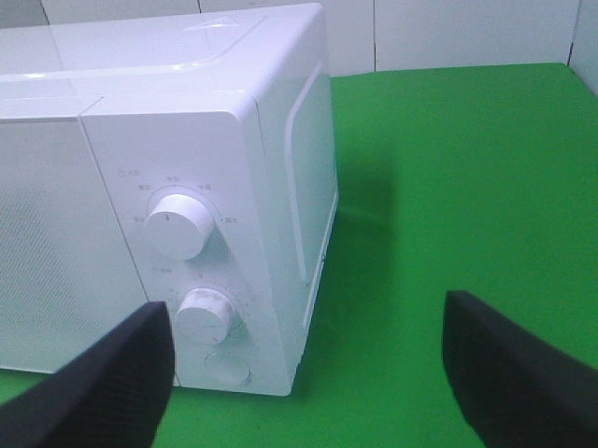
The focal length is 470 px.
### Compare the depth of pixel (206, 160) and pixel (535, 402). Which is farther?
pixel (206, 160)

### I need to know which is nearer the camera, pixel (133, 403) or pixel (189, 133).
pixel (133, 403)

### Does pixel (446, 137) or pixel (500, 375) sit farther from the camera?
pixel (446, 137)

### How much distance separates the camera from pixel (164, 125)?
around 22.6 centimetres

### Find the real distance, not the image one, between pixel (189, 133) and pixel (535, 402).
around 18.7 centimetres

